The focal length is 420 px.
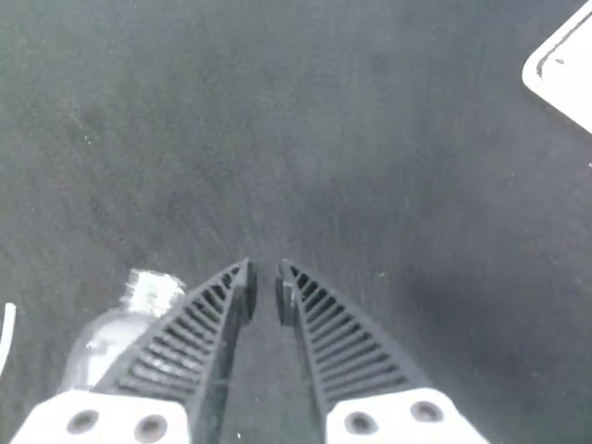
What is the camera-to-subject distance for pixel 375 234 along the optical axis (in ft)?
0.603

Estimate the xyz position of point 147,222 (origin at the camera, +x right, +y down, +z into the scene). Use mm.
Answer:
(-68, 3, 201)

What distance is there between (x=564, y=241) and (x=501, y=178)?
0.035 meters

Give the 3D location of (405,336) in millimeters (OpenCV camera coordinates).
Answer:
(47, 49, 171)

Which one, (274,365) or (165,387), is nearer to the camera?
(165,387)

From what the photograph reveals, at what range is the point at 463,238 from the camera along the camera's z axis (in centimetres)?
17.8

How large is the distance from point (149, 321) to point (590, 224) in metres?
0.190

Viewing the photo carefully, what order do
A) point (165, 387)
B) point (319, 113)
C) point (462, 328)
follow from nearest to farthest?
point (165, 387)
point (462, 328)
point (319, 113)

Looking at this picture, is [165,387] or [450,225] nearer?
[165,387]

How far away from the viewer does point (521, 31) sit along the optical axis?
19.5 cm

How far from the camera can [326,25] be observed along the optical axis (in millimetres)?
215

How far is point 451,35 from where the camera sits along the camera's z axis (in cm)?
20.3

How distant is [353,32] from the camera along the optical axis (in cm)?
21.2

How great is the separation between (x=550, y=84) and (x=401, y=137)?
66mm

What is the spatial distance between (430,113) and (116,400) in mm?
173

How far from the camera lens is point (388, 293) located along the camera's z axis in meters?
0.177

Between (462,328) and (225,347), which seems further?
(462,328)

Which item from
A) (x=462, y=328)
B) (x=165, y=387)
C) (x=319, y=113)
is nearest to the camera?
(x=165, y=387)

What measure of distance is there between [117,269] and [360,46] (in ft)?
0.523

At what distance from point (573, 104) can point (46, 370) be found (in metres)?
0.258

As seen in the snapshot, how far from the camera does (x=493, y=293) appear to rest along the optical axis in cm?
17.1

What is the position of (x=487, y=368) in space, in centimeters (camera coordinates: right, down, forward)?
(7.7, 5.9, 16.4)

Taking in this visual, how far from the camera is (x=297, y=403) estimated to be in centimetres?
17.1
